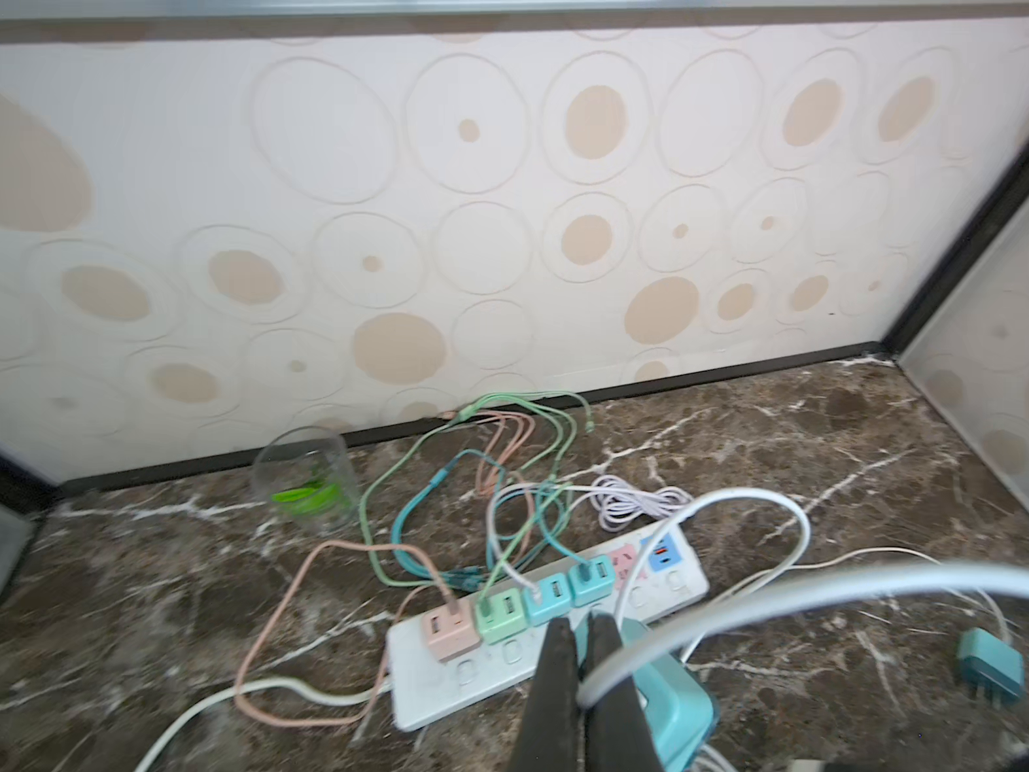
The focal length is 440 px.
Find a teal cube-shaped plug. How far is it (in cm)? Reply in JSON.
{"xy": [992, 663], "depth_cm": 40.6}
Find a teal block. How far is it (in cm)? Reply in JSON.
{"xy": [556, 593], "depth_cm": 38.2}
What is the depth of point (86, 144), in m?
0.32
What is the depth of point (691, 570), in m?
0.45
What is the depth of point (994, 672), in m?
0.40
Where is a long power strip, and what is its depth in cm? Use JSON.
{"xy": [434, 688], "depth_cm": 37.3}
